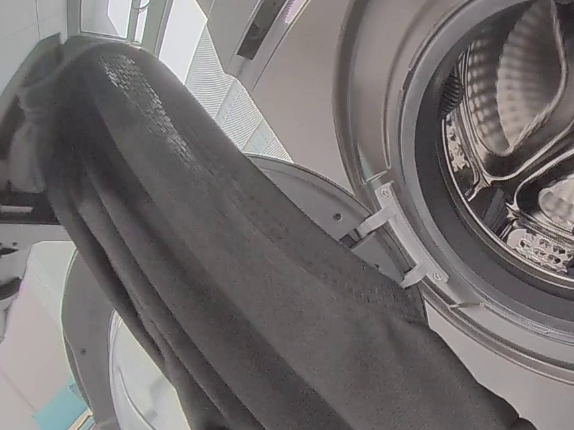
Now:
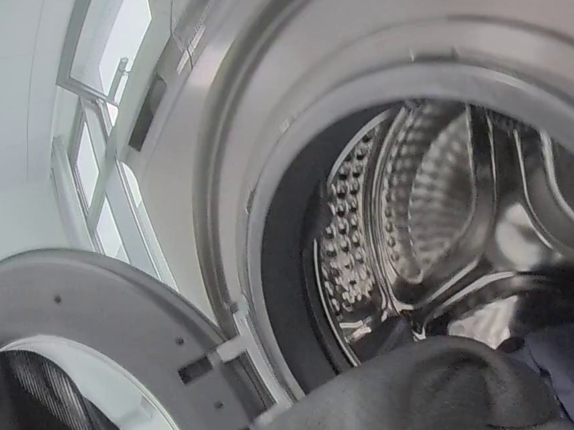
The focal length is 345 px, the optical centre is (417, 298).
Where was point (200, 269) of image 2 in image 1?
[341, 156]
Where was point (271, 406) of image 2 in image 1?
[413, 266]
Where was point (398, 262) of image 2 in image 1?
[489, 137]
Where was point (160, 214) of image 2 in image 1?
[283, 115]
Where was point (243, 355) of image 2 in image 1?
[386, 225]
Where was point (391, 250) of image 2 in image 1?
[482, 127]
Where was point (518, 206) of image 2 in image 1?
out of view
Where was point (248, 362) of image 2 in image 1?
[390, 231]
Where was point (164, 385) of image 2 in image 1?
[326, 260]
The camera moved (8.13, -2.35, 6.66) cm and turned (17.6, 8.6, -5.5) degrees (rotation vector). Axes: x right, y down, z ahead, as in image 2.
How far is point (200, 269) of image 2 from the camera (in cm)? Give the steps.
Same point in image 1: (341, 156)
Lens distortion: too large to triangulate
Depth: about 30.2 cm
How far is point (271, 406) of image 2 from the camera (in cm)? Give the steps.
Same point in image 1: (413, 266)
Lens distortion: too large to triangulate
Depth: about 32.0 cm
